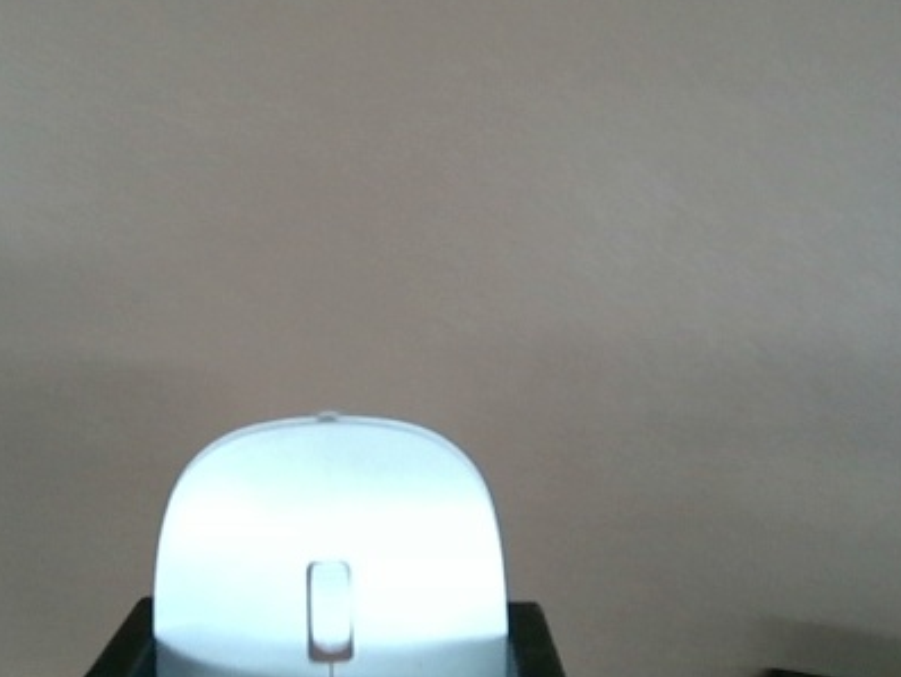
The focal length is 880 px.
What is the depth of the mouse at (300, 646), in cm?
13.7
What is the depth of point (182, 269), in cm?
29.4
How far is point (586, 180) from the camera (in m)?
0.299
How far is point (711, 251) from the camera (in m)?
0.304
